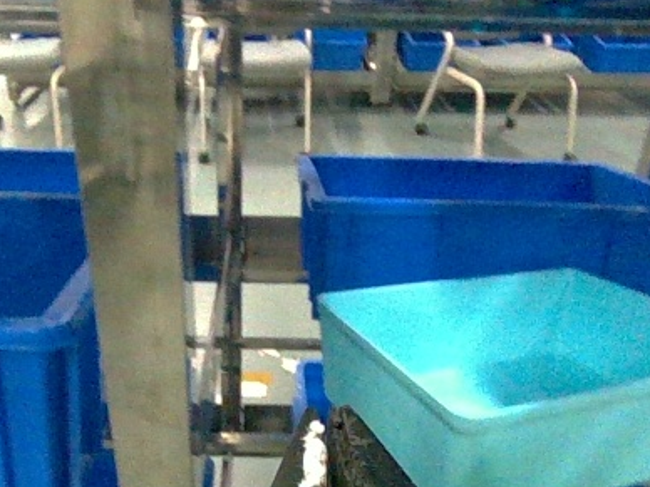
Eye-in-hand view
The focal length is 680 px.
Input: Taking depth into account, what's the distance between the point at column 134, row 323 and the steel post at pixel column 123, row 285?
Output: 1.9 cm
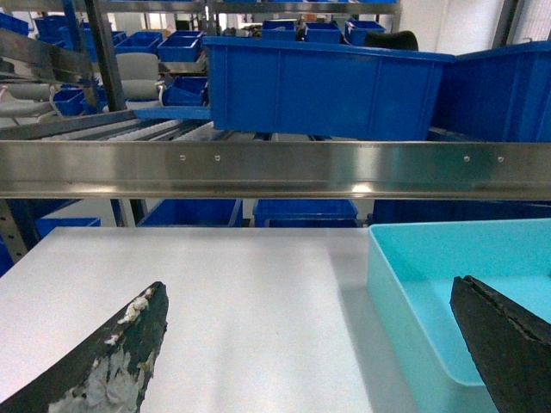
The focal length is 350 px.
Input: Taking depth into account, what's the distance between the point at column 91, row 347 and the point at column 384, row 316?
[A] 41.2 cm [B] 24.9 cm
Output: [A]
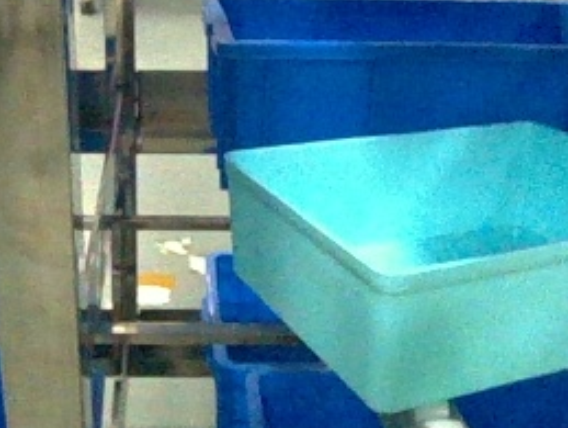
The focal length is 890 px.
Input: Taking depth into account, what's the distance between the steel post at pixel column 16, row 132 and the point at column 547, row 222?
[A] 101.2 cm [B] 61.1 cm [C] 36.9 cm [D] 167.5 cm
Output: [B]
